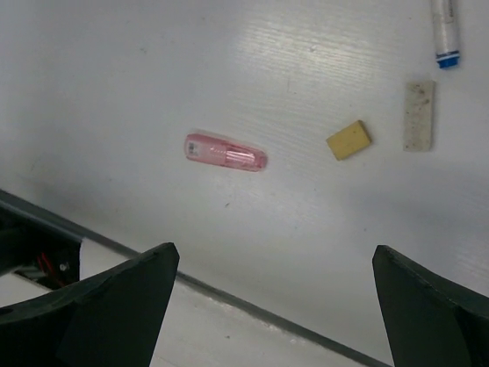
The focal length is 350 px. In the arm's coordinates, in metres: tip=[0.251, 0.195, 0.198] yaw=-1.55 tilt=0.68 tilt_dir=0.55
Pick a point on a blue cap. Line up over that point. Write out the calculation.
Blue cap: pixel (451, 61)
Spot straight below the gripper: (356, 175)
Gap right in the image ≈ 0.066 m
Gap up in the image ≈ 0.091 m
Image right, in the arm's axes = (cos(yaw), sin(yaw)) = (cos(-1.55), sin(-1.55)) = (0.021, -1.000)
Image up, in the arm's axes = (-sin(yaw), cos(yaw)) = (1.000, 0.021)
Move = gap right · image right + gap up · image up = 0.066 · (0.021, -1.000) + 0.091 · (1.000, 0.021) = (0.092, -0.064) m
Target = tip + move = (0.251, 0.195) + (0.092, -0.064) = (0.343, 0.131) m
Distance to move = √(0.092² + (-0.064)²) = 0.112 m
Already lined up (within 0.02 m)? 0.112 ≥ 0.02, so no
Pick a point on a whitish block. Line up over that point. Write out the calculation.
Whitish block: pixel (418, 118)
Spot straight below the gripper: (356, 175)
Gap right in the image ≈ 0.047 m
Gap up in the image ≈ 0.051 m
Image right, in the arm's axes = (cos(yaw), sin(yaw)) = (cos(-1.55), sin(-1.55)) = (0.021, -1.000)
Image up, in the arm's axes = (-sin(yaw), cos(yaw)) = (1.000, 0.021)
Move = gap right · image right + gap up · image up = 0.047 · (0.021, -1.000) + 0.051 · (1.000, 0.021) = (0.052, -0.046) m
Target = tip + move = (0.251, 0.195) + (0.052, -0.046) = (0.303, 0.149) m
Distance to move = √(0.052² + (-0.046)²) = 0.069 m
Already lined up (within 0.02 m)? 0.069 ≥ 0.02, so no
